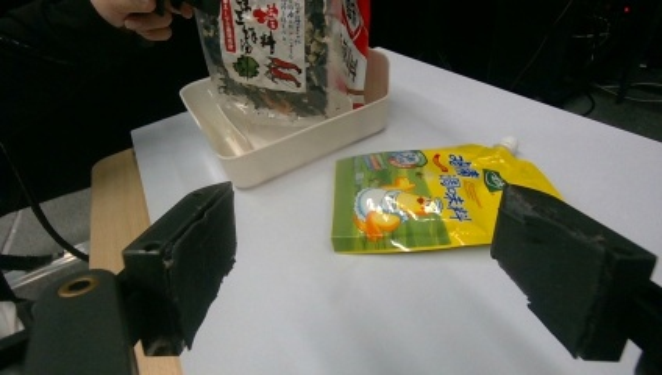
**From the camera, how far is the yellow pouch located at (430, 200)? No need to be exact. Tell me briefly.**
The yellow pouch located at (430, 200) sits about 0.31 m away.

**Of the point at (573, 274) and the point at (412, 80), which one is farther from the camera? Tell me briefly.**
The point at (412, 80) is deeper.

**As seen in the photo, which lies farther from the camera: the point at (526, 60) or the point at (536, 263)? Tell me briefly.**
The point at (526, 60).

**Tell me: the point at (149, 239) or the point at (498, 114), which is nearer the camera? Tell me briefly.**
The point at (149, 239), by the look of it.

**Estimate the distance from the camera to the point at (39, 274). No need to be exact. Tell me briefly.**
That's 1.20 m.

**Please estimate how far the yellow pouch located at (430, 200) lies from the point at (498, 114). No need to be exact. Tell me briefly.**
About 0.21 m.

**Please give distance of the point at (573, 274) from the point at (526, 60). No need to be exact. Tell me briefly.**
I'd say 1.57 m.

